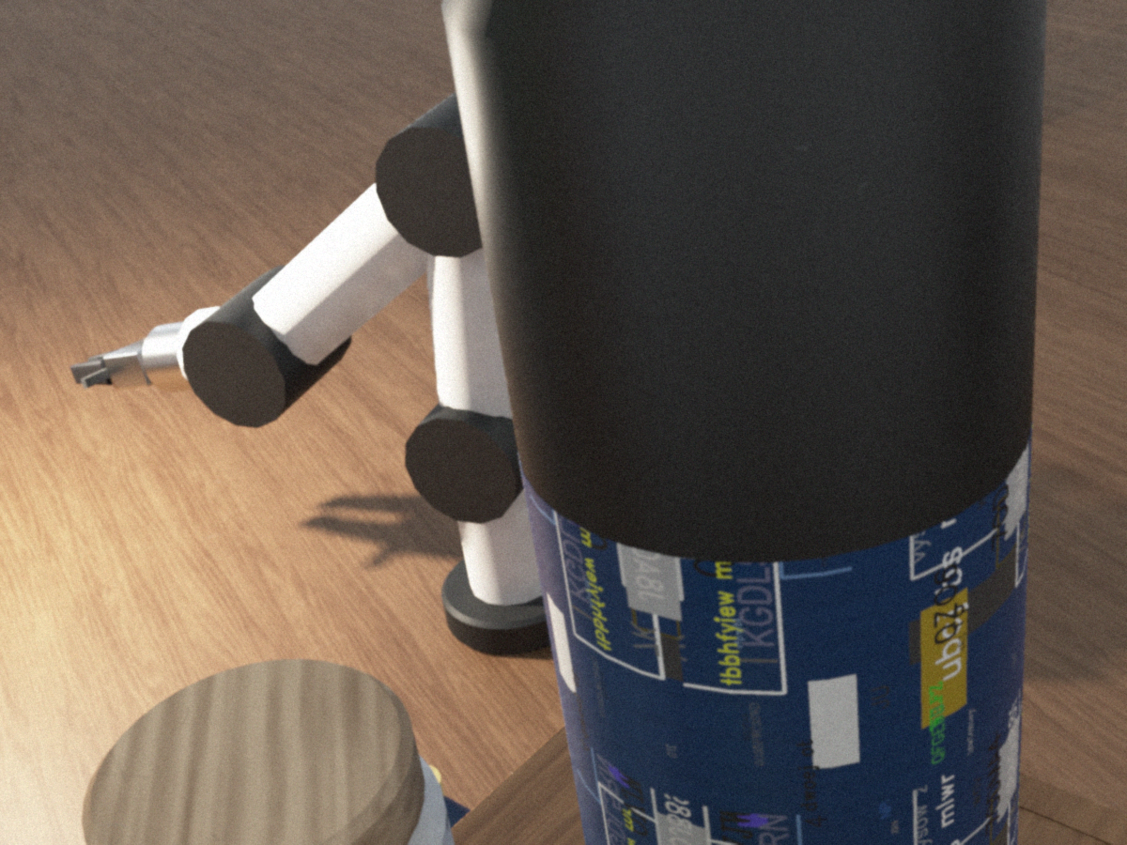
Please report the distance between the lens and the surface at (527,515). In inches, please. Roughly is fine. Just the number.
47
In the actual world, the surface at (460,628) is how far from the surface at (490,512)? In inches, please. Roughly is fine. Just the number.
5
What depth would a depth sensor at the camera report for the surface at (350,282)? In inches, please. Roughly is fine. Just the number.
44
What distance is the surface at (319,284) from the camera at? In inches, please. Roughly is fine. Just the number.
44
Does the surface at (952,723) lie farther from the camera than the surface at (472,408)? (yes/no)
no
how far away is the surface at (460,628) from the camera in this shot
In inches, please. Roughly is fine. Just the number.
49
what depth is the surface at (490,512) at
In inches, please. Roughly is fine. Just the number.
46
